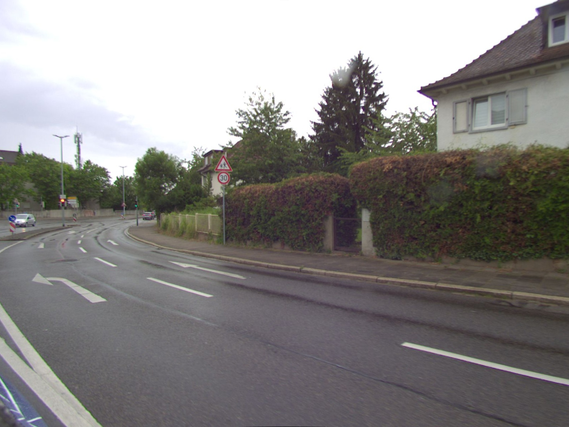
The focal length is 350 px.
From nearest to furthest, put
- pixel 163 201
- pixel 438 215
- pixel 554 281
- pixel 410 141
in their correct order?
1. pixel 554 281
2. pixel 438 215
3. pixel 410 141
4. pixel 163 201

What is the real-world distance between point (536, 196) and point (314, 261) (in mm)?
5765

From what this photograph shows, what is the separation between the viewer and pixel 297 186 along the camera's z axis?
12497 millimetres

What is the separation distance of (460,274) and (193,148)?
5215cm

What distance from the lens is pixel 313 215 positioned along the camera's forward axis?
12.3 m

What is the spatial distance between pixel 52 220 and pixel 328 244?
76394 millimetres

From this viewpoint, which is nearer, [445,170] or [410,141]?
[445,170]

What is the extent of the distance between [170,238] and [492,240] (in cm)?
1982

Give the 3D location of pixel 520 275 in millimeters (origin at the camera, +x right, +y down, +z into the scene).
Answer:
(5092, 1295, 7628)

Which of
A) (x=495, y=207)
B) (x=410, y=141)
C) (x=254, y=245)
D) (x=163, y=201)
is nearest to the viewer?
(x=495, y=207)

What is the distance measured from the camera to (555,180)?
714 centimetres

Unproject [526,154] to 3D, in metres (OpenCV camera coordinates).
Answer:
(5.23, -1.23, 7.62)

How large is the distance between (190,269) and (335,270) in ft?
14.2

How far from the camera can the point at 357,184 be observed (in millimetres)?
10628

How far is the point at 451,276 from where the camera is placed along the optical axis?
7.81 meters

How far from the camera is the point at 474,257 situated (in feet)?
28.7

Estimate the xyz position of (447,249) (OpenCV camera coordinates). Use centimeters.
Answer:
(421, 89, 914)

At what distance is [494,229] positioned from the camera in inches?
323

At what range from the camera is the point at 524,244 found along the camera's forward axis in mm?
7997

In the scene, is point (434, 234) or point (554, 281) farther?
point (434, 234)

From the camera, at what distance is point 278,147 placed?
18.7m

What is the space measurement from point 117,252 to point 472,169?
14885mm
